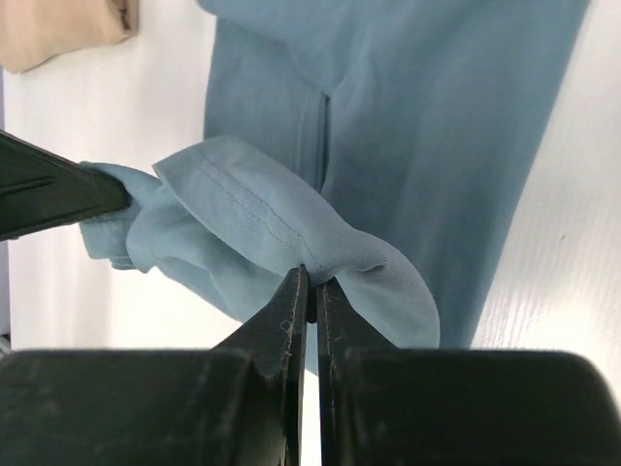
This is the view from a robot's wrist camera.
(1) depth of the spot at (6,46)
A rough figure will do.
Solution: 19 in from the camera.
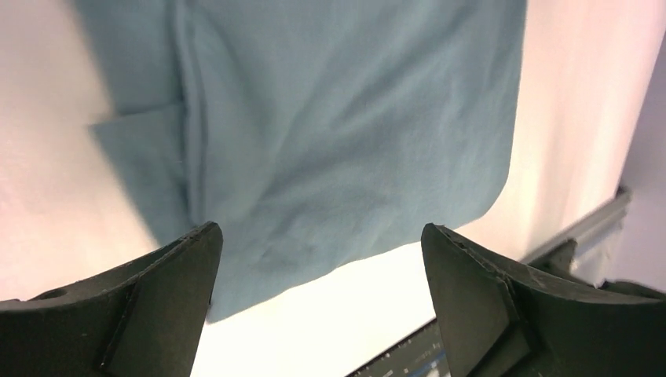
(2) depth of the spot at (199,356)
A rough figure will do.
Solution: 9 in from the camera.
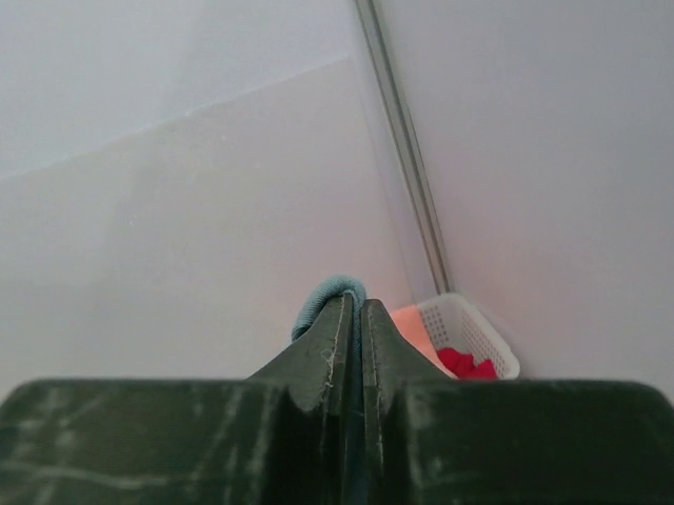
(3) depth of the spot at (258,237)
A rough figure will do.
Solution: 31 in from the camera.
